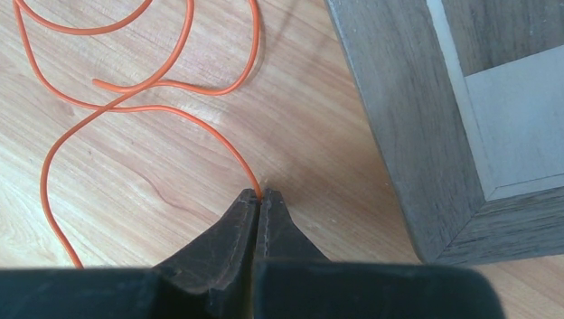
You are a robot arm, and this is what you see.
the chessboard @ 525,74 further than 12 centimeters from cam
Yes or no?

no

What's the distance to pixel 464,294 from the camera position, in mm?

roughly 33 millimeters

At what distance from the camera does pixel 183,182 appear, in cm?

roughly 16.2 centimeters

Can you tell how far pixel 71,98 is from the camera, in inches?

roughly 6.4 inches

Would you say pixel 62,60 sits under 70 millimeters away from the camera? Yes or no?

no

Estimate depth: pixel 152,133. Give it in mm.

roughly 158 millimeters

